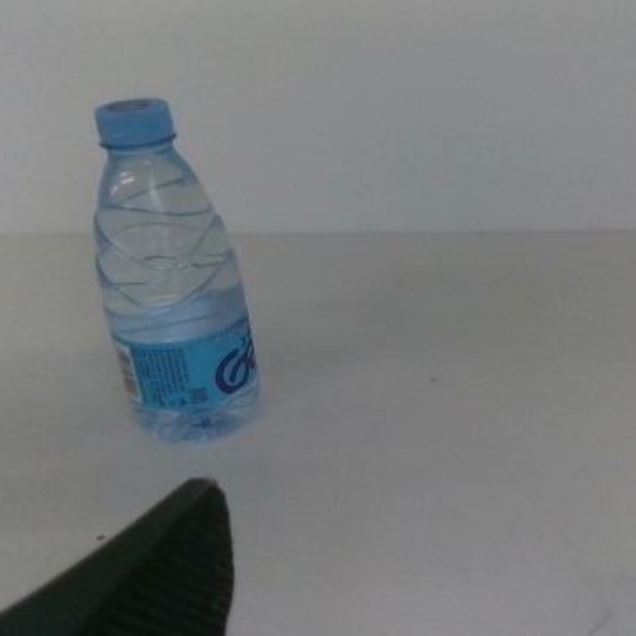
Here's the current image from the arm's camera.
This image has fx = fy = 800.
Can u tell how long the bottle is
16.6 cm.

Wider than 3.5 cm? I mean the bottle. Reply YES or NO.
YES.

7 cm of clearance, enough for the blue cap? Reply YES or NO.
YES.

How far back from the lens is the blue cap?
33.8 cm.

